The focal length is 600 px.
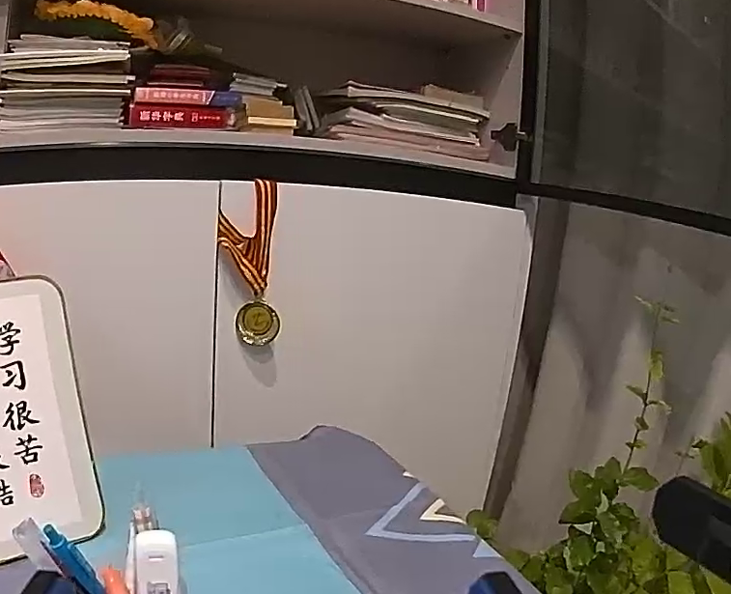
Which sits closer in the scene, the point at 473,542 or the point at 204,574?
the point at 204,574

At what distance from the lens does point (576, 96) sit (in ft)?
3.22

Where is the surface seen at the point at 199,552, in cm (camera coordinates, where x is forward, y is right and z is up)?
(45.9, -14.1, -21.7)

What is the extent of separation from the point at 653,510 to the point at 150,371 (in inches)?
29.37

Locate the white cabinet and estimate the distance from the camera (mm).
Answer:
[373,332], 920 mm

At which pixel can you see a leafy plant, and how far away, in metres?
[643,566], 0.687 metres

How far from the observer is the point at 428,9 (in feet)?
2.94

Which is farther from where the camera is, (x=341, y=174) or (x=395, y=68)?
(x=395, y=68)

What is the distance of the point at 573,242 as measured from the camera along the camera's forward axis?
3.381 feet

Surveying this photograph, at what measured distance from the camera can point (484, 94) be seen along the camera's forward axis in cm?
106.8

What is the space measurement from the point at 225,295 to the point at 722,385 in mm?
725

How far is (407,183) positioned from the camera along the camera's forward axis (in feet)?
3.03

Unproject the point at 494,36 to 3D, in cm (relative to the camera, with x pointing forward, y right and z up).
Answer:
(100.6, 24.7, 48.8)

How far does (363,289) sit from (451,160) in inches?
10.39

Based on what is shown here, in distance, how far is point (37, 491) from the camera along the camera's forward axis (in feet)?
1.40

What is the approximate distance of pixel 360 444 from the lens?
0.73 metres

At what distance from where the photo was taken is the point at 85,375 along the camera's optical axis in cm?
74.1

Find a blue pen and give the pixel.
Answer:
(68, 561)

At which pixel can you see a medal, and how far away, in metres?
(257,318), 0.822 metres

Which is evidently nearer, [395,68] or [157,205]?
[157,205]

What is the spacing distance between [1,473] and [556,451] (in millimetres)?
952
